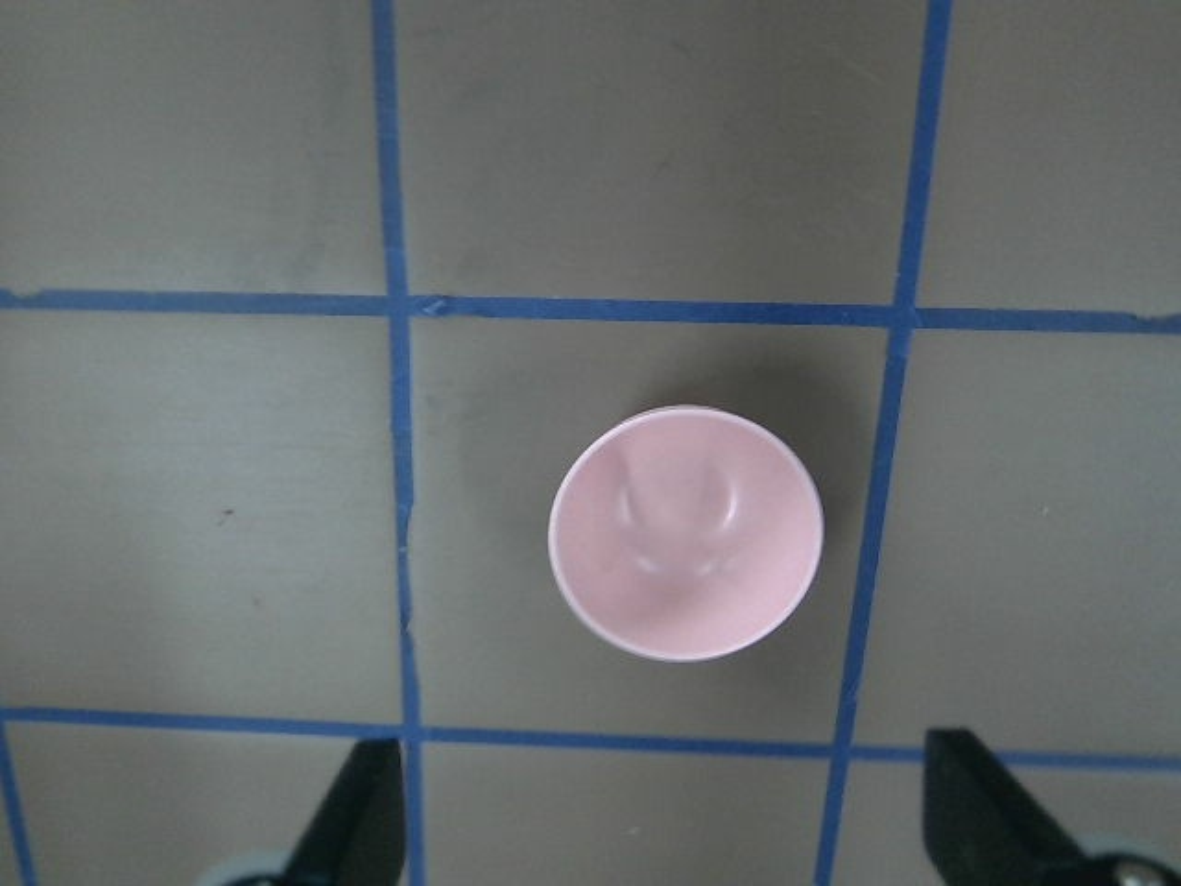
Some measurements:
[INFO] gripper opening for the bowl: 11.9 centimetres
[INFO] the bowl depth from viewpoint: 42.7 centimetres
